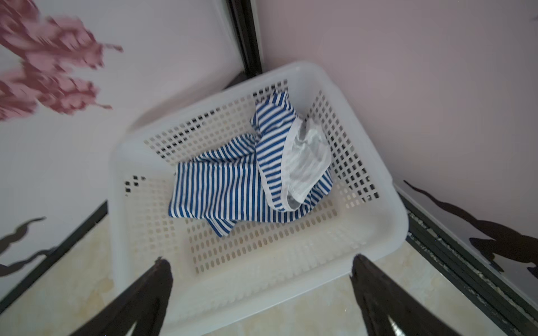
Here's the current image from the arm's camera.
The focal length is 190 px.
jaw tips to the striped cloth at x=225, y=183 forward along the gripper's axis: 21.5 centimeters
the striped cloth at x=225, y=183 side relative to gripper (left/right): left
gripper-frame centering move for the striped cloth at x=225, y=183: left: 6.8 centimeters; down: 8.8 centimeters
